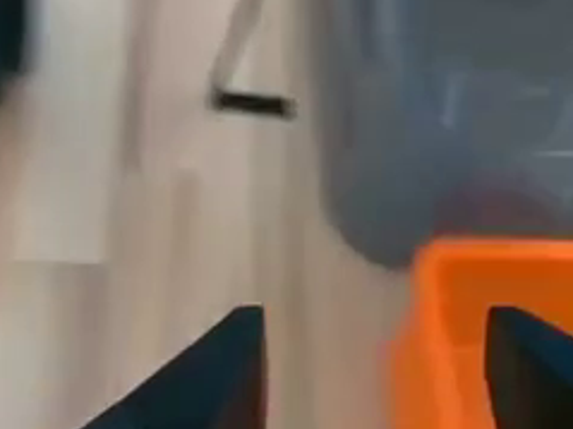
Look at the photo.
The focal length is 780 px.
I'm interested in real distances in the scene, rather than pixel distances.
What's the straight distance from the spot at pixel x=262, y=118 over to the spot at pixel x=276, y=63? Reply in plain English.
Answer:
roughly 3.7 cm
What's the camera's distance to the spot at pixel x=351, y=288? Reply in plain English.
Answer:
About 39.1 cm from the camera.
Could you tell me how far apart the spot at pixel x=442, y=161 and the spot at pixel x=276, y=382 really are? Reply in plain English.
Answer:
It comes to 20.4 cm.
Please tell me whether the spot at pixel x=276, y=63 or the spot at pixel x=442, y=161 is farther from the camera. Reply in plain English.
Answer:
That would be the spot at pixel x=276, y=63.
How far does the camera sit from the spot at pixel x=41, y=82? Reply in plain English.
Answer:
Roughly 38.9 cm from the viewpoint.
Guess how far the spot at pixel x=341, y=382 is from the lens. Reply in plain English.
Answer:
Maybe 37.1 cm.
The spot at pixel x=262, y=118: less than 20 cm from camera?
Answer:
no
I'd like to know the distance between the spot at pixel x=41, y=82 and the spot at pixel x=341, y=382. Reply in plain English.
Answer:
About 20.8 cm, straight-line.
